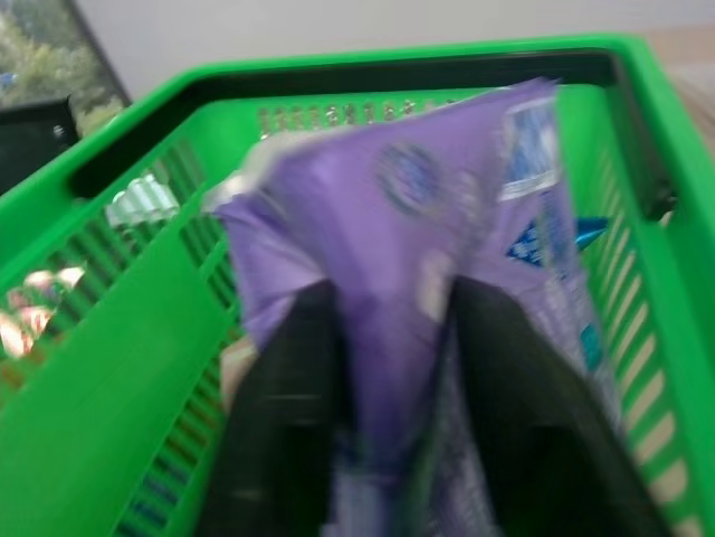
Of the point at (686, 131) and the purple tissue pack at (426, 213), which one is farther from the camera? -> For the purple tissue pack at (426, 213) versus the point at (686, 131), the deeper object is the point at (686, 131).
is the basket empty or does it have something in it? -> it has something in it
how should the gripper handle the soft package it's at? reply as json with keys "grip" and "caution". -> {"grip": "pinch it gently between the two fingers", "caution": "lift slowly so the thin plastic doesn't tear or snag on the basket"}
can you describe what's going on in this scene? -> a dark two-fingered gripper is at a crinkly purple plastic package in a bright green basket with slotted sides. the basket has black handles, and there's a pale surface behind it with some greenery at the top left. the picture is fairly blurry, especially near the gripper.
